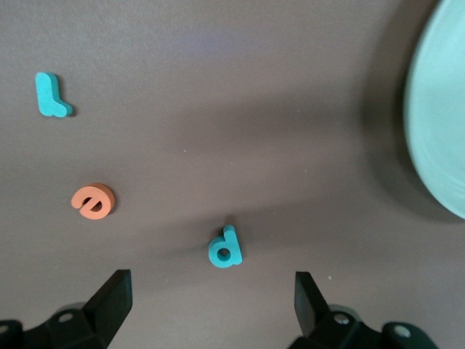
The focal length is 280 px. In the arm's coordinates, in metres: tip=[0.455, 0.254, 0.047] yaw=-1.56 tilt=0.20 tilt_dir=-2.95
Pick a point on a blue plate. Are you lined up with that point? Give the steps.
Blue plate: pixel (434, 91)
Where the gripper would land: (216, 231)
Error right in the picture ≈ 0.142 m
Error up in the picture ≈ 0.102 m
Picture right, in the arm's axes = (cos(yaw), sin(yaw)) = (cos(-1.56), sin(-1.56)) = (0.011, -1.000)
Picture up, in the arm's axes = (-sin(yaw), cos(yaw)) = (1.000, 0.011)
Move = error right × picture right + error up × picture up = 0.142 × (0.011, -1.000) + 0.102 × (1.000, 0.011) = (0.104, -0.141) m
Goal = tip + move = (0.455, 0.254) + (0.104, -0.141) = (0.559, 0.113) m
Length of the move = √(0.104² + (-0.141)²) = 0.175 m
Lined up (within 0.02 m)? 0.175 ≥ 0.02, so no
